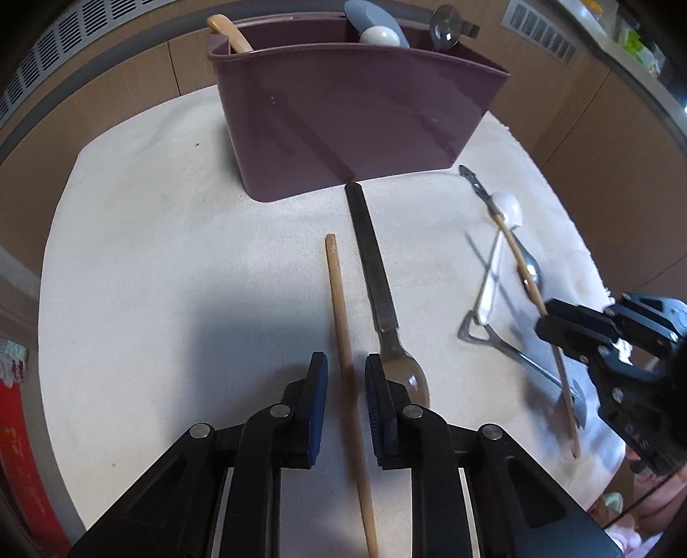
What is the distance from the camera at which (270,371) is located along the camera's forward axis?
126mm

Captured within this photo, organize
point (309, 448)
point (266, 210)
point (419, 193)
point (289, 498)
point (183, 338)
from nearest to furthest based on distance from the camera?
point (309, 448) < point (289, 498) < point (183, 338) < point (266, 210) < point (419, 193)

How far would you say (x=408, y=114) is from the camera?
131mm

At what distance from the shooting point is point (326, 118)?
0.386 ft

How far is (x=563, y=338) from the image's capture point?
10.7 centimetres

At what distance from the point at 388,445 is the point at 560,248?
0.762ft

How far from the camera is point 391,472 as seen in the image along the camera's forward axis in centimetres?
11.3

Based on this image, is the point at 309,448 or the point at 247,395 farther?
the point at 247,395

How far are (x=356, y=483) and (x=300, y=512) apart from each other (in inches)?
1.34

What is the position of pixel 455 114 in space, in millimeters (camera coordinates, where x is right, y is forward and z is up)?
(76, 140, 120)

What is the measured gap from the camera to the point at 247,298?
13.9 cm

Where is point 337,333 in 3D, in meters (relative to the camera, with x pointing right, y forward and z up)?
(-0.004, 0.138, -0.023)

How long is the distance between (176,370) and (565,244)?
0.319 m

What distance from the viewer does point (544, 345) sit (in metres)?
0.149

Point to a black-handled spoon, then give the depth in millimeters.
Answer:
(378, 300), 146 millimeters

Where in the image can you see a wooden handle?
[234, 36]

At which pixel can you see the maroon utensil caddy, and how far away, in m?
(343, 120), 0.123 m

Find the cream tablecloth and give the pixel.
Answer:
(171,257)

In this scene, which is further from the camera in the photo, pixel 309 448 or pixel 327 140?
pixel 327 140

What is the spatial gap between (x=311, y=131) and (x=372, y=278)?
0.295 ft

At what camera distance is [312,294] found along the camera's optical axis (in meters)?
0.144
